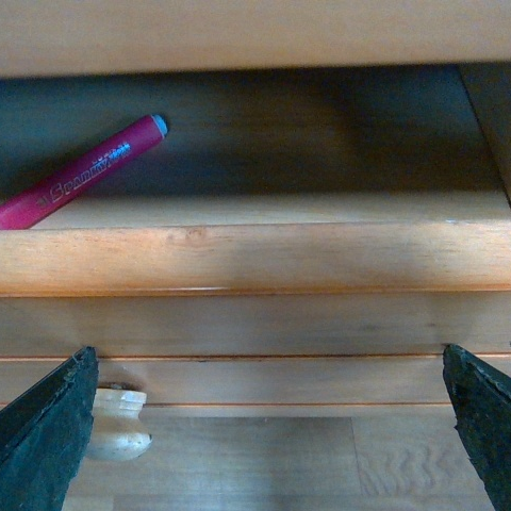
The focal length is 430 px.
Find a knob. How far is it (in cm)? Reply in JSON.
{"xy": [120, 424], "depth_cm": 10.8}
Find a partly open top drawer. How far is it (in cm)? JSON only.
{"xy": [208, 262], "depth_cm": 7.5}
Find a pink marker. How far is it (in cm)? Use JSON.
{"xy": [65, 183], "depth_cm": 21.5}
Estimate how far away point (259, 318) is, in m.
0.084
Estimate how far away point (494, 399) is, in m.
0.079
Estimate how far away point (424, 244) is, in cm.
7.3
